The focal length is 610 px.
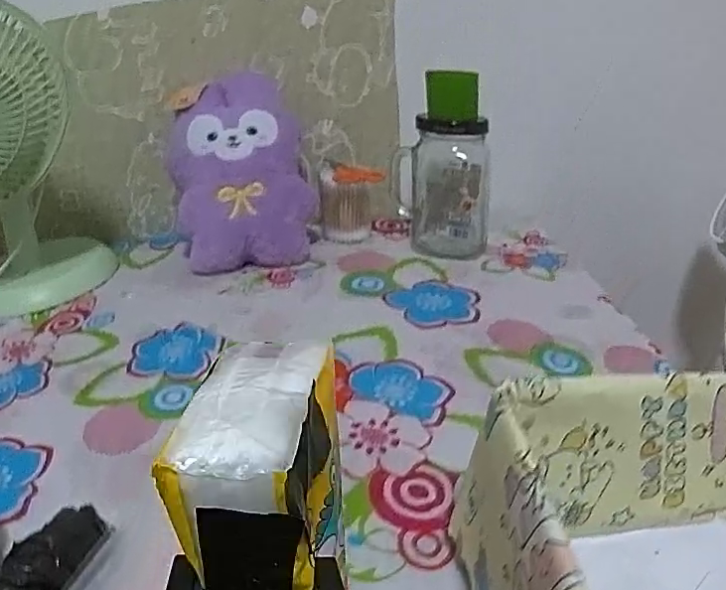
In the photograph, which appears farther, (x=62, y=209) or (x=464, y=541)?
(x=62, y=209)

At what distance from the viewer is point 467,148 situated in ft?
1.885

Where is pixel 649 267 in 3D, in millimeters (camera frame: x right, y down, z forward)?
(411, -56, 815)

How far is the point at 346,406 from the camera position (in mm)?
387

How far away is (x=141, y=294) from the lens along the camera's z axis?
0.550 m

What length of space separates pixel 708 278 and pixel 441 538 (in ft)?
2.473

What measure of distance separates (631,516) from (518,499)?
0.373 ft

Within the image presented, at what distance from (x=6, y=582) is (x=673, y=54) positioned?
2.850ft

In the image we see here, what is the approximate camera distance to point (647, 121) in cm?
72.8

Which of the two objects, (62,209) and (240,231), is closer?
(240,231)

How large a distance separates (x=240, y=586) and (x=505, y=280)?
50.7 centimetres

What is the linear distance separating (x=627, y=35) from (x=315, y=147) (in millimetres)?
426

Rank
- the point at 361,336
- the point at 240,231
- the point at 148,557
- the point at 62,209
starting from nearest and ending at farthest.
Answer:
the point at 148,557, the point at 361,336, the point at 240,231, the point at 62,209

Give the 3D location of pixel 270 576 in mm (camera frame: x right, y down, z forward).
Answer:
(-15, 47, 95)

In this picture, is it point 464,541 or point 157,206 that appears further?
point 157,206

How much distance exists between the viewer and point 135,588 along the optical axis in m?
0.213

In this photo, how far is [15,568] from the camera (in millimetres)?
195

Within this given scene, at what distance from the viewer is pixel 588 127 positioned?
28.53 inches

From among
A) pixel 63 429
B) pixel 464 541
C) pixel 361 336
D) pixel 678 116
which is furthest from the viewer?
pixel 678 116

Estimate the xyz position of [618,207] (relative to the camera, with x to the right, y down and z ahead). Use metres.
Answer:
(0.344, -0.130, 0.772)

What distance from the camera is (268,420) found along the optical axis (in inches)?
3.79

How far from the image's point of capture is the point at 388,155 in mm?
713

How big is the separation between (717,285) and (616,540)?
729mm
